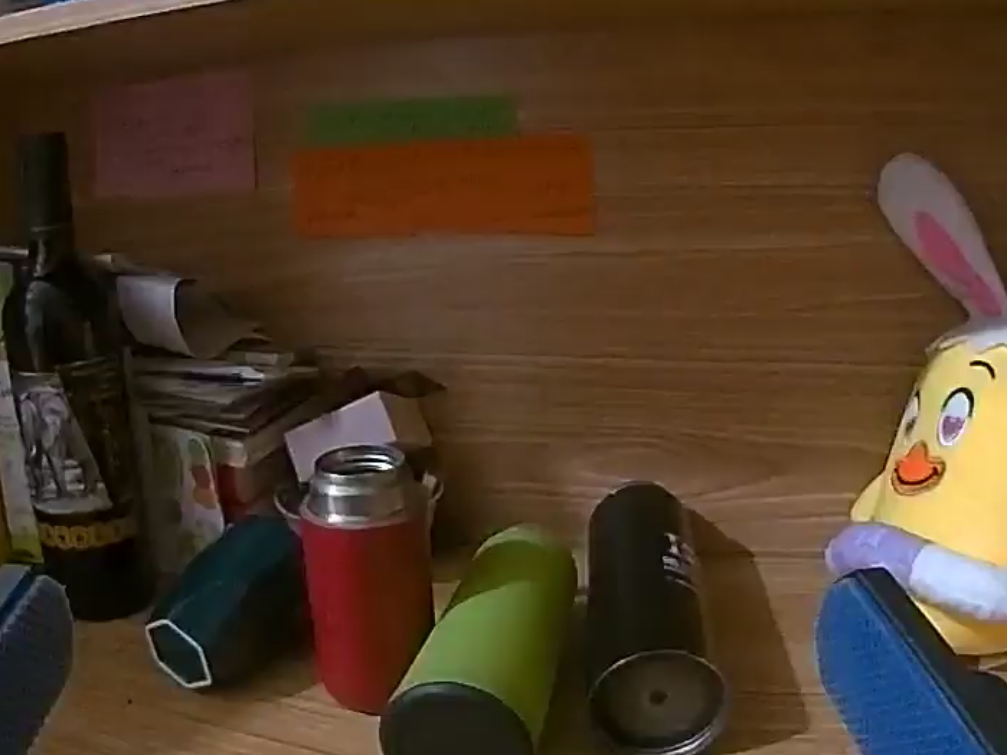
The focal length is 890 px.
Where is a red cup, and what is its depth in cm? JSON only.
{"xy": [365, 528], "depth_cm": 39.3}
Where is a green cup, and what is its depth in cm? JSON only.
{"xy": [460, 729], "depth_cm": 33.8}
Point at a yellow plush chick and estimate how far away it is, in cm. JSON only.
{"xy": [997, 468], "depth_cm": 36.0}
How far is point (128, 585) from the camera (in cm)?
51.6
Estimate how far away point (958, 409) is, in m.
0.39
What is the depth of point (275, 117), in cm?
61.0
